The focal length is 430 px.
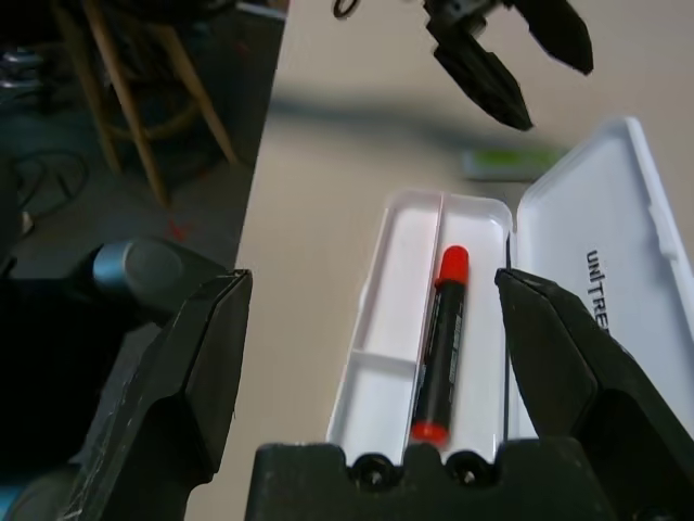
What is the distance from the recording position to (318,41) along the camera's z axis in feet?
1.565

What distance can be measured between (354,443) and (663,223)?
0.167 metres

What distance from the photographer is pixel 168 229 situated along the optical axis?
140.5 cm

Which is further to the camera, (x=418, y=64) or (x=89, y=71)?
(x=89, y=71)

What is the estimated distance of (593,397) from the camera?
74 mm

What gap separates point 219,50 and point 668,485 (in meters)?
2.499

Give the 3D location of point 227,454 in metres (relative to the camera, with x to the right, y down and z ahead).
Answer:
(-0.056, 0.096, 0.211)

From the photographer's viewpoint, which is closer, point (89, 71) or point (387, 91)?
point (387, 91)

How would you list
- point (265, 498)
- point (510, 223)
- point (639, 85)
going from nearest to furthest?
point (265, 498)
point (510, 223)
point (639, 85)

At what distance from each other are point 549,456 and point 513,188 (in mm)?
291

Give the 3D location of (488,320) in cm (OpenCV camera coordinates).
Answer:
(8.6, 3.5, 24.8)

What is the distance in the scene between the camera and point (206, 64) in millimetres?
2104

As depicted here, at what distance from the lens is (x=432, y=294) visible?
263mm

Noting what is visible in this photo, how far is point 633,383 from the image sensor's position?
7.4 centimetres

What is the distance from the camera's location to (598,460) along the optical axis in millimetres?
78

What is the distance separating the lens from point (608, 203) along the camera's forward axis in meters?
0.216

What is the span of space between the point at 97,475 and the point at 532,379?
8.7 cm

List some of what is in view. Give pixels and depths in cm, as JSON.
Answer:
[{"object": "tray", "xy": [380, 326], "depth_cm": 25.2}]
